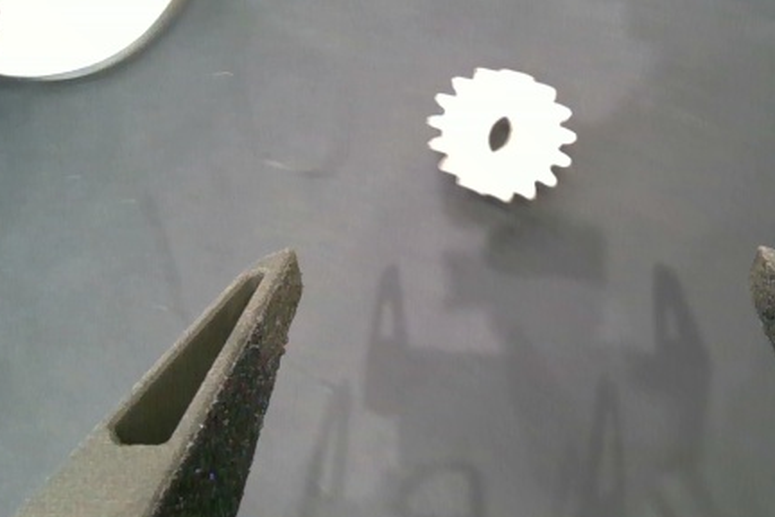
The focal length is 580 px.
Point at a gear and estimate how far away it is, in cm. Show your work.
Pixel: (501, 140)
Edge pixels: (443, 114), (566, 155)
Apparent size = sqrt((566 - 443)^2 + (155 - 114)^2) = 130 px
Physical size ≈ 4.4 cm
Distance from the camera = focal length * physical size / apparent size = 580 * 4.4 / 130 = 19.6 cm
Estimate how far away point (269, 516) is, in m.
0.243
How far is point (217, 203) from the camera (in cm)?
23.4
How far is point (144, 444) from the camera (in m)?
0.082
